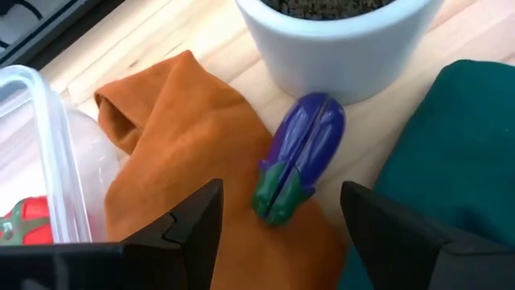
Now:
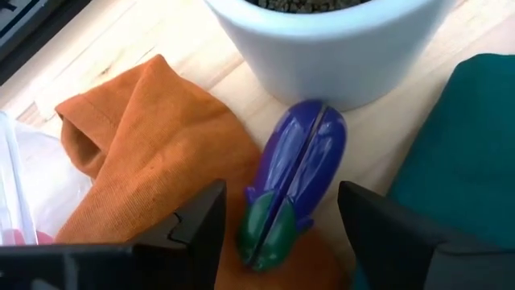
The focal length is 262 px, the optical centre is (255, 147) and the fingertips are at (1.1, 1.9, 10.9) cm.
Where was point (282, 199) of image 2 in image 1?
[291, 170]
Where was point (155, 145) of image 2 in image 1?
[185, 123]
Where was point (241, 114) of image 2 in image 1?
[254, 105]
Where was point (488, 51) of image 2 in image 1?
[466, 57]
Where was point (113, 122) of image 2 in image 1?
[147, 105]
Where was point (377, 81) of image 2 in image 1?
[373, 80]
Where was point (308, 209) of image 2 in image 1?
[312, 179]
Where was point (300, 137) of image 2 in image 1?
[306, 123]
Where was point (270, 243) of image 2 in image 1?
[280, 203]
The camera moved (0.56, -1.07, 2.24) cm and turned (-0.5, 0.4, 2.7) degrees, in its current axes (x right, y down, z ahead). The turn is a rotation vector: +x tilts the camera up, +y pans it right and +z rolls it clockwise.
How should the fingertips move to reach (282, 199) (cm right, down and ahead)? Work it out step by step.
Match in image 1: (291, 170)
Lens distortion: small
Corrected for the turn = (291, 170) rotated by (0.5, -0.4, -2.7) degrees = (290, 166)
Shift in y = 166 - 199 = -33 px
Pixels from centre = 166 - 147 = 19 px
Depth = (focal length · move down - pixels from centre · move ahead) / shift = (262 · (-1.07) - 19 · 2.24) / (-33) = (-280.34 - 42.56) / (-33) = -322.9 / (-33) = 9.8 cm
Right of the camera = (x - centre x) · depth / focal length = (282 - 255) · 9.8 / 262 = 1.0 cm
Down from the camera = (y - centre y) · depth / focal length = (199 - 147) · 9.8 / 262 = 1.9 cm
Offset = (right, down, depth) - fingertips = (1.0, 1.9, 9.8) - (1.1, 1.9, 10.9) = (-0.1, 0.0, -1.1) cm
Between the fingers? yes
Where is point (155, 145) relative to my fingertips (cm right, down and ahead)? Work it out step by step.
Match in image 1: (185, 123)
Lens distortion: small
Corrected for the turn = (185, 123) rotated by (0.5, -0.4, -2.7) degrees = (182, 124)
Shift in x = 182 - 155 = 27 px
Pixels from centre = 182 - 255 = -73 px
Depth = (focal length · move right - pixels from centre · move ahead) / shift = (262 · 0.56 - (-73) · 2.24) / 27 = (146.72 - (-163.52)) / 27 = 310.24 / 27 = 11.5 cm
Right of the camera = (x - centre x) · depth / focal length = (155 - 255) · 11.5 / 262 = -4.4 cm
Down from the camera = (y - centre y) · depth / focal length = (145 - 147) · 11.5 / 262 = -0.1 cm
Offset = (right, down, depth) - fingertips = (-4.4, -0.1, 11.5) - (1.1, 1.9, 10.9) = (-5.5, -2.0, 0.6) cm
Between the fingers? no
